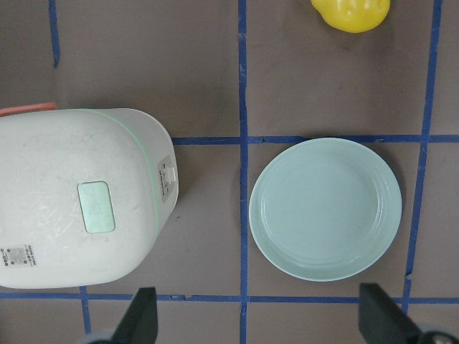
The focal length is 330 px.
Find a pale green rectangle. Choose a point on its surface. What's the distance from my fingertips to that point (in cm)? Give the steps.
Where the fingertips would meet: at (256, 294), depth ≈ 16.0 cm
Pale green rectangle: at (96, 208), depth ≈ 28.1 cm
Ahead = object depth - fingertip depth = 28.1 - 16.0 = 12.1 cm
Right of the fingertips ≈ -12.8 cm
Down from the fingertips ≈ -2.7 cm
Total distance = sqrt(ahead^2 + right^2 + down^2) = sqrt(12.1^2 + (-12.8)^2 + (-2.7)^2) = 17.8 cm
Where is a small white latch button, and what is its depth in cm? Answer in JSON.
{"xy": [169, 175], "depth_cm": 37.8}
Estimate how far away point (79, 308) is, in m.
0.516
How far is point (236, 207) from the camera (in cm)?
47.0
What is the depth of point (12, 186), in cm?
27.8
